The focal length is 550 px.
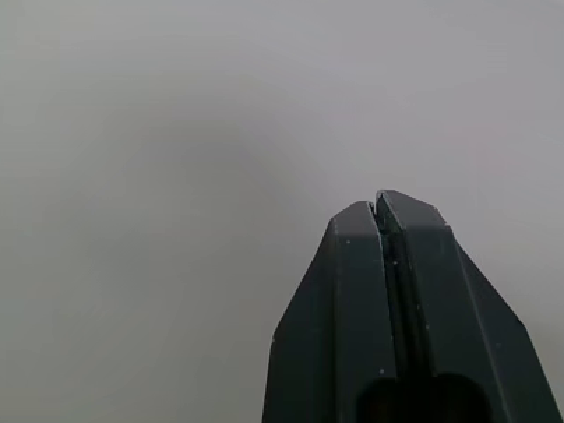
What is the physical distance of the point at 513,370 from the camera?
6.0 centimetres

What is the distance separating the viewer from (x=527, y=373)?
0.060 m

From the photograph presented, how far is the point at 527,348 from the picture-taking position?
6.3 centimetres

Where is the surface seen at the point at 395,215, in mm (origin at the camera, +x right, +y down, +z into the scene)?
(17, 1, 79)

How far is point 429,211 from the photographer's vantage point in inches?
3.15

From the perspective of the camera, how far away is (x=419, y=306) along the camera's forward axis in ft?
0.209

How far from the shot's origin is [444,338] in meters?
0.060

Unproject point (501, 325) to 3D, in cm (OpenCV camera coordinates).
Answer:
(2.6, 1.4, 6.4)

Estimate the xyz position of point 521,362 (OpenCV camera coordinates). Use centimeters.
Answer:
(2.7, 1.7, 6.1)

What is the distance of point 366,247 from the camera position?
0.241 feet

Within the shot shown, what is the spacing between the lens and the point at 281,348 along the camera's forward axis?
64mm

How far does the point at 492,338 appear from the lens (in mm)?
62
